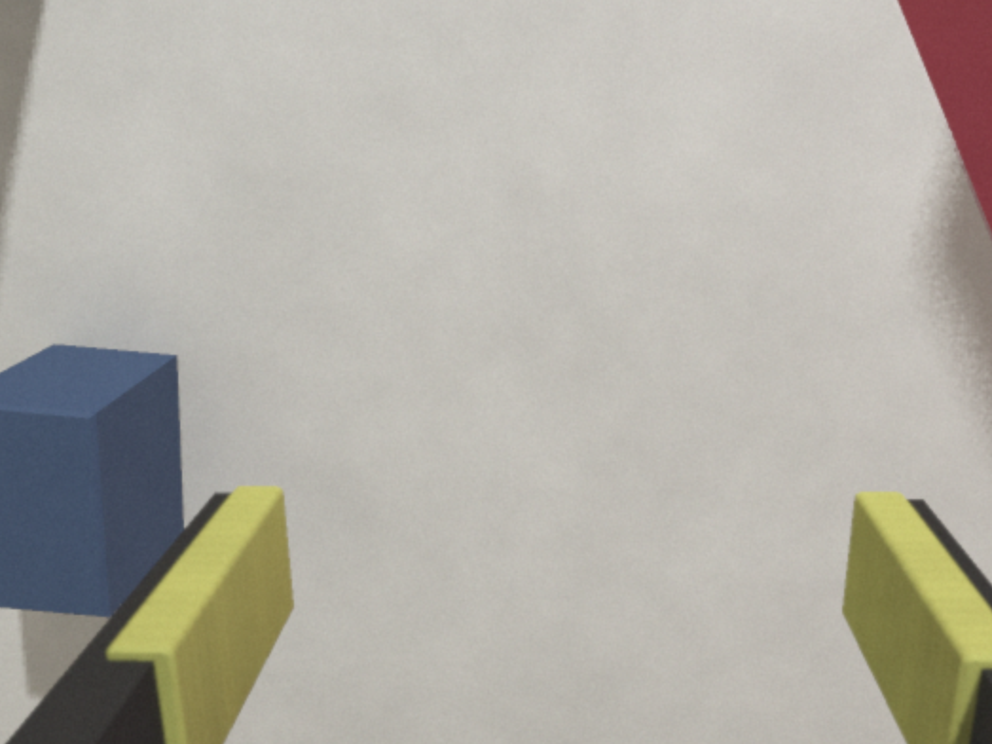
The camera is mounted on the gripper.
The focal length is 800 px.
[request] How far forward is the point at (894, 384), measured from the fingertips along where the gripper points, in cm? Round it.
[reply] 17 centimeters
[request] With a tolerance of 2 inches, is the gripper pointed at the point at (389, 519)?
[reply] no
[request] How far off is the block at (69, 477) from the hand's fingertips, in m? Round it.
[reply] 0.21 meters
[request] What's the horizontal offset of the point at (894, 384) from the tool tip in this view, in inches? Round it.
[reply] right by 5 inches
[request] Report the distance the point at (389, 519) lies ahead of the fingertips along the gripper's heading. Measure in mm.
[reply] 171 millimeters
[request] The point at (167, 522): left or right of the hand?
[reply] left
